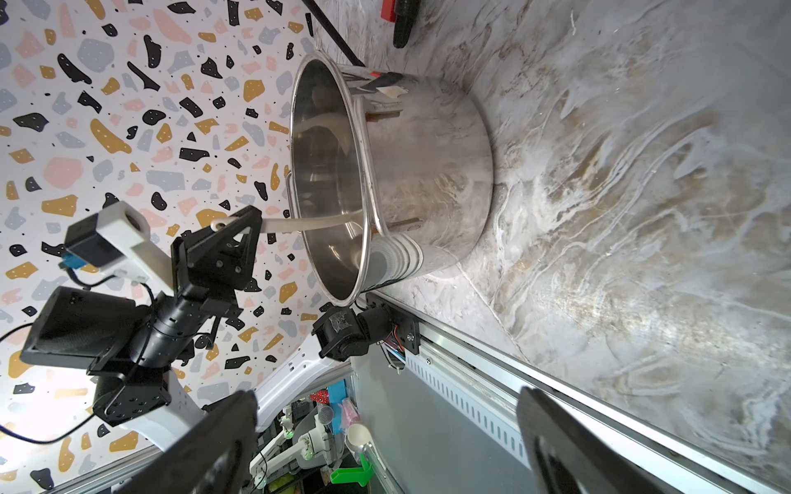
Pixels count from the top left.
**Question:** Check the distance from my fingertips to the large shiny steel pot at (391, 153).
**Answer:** About 19.0 centimetres.

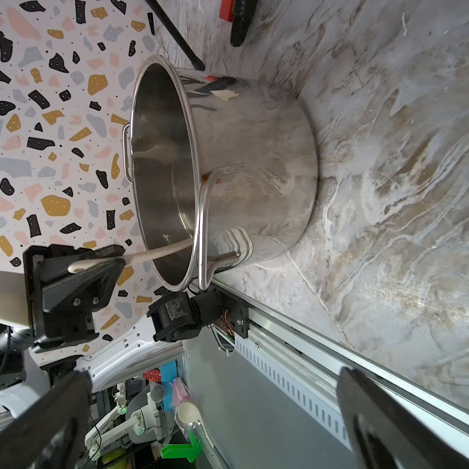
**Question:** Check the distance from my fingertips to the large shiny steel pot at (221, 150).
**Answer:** About 18.7 centimetres.

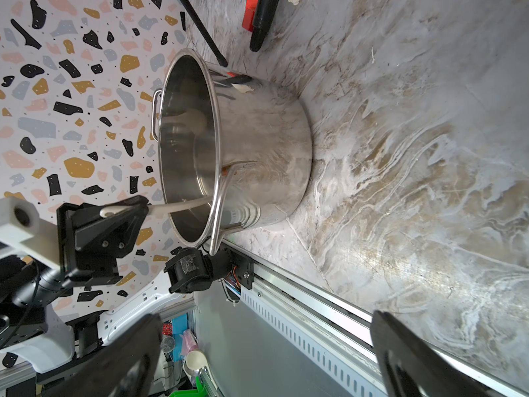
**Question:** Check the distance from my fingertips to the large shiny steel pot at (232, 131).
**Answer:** About 19.7 centimetres.

